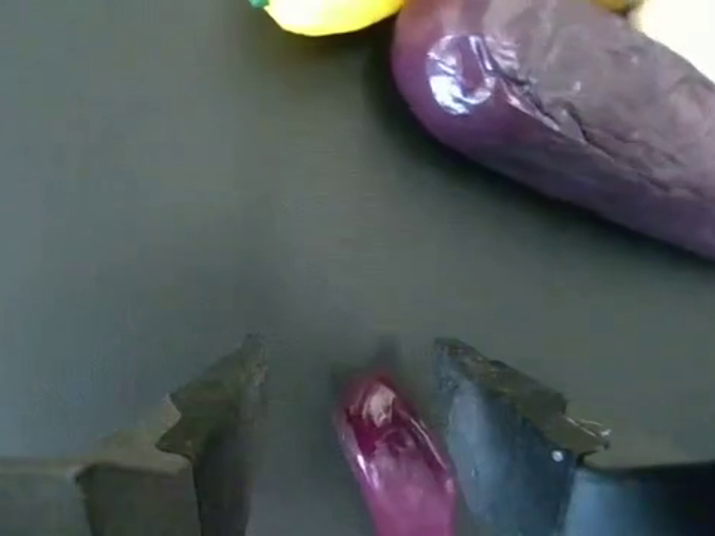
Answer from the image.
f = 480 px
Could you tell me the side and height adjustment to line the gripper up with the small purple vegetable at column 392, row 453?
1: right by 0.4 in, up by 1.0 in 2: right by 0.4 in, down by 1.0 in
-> 2
